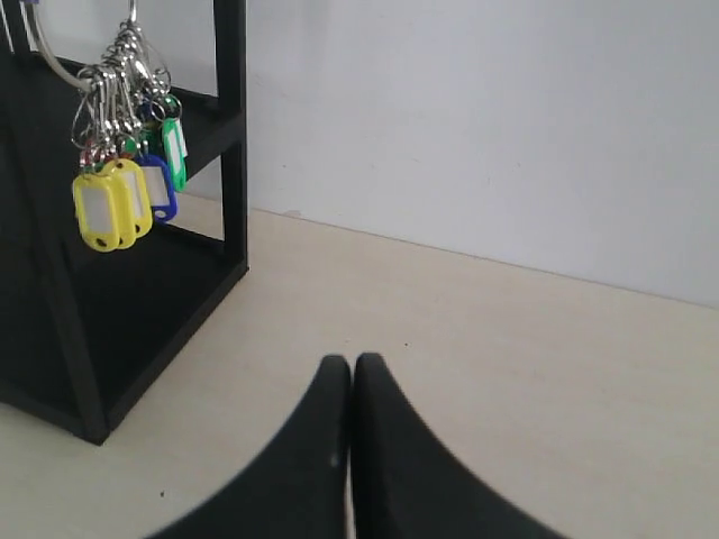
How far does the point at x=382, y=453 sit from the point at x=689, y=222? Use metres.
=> 0.593 metres
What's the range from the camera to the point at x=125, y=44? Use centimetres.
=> 32.1 centimetres
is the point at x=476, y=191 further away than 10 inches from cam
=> Yes
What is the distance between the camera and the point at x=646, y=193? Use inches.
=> 22.0 inches
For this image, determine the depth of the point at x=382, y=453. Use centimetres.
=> 7.9 centimetres
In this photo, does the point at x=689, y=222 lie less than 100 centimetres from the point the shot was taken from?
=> Yes
